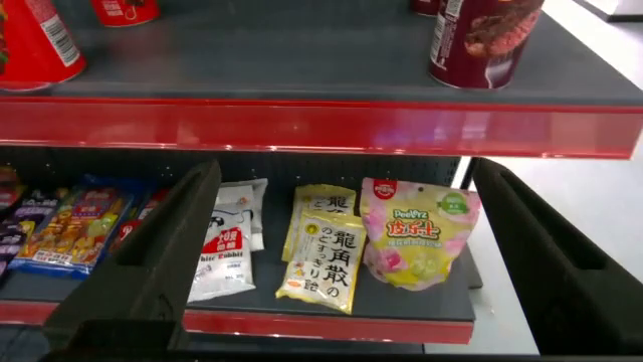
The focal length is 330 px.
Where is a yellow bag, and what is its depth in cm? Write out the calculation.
Pixel: (319, 280)
Edges: (294, 251), (358, 266)
Apparent size = √((358 − 294)² + (266 − 251)²) = 66 px
True size ≈ 12.0 cm
Depth = focal length × true size / apparent size = 330 × 12.0 / 66 = 60.0 cm
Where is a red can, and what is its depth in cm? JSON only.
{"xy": [41, 56], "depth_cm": 25.8}
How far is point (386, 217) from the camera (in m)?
0.527
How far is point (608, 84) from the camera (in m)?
0.254
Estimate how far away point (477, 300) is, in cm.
113.2
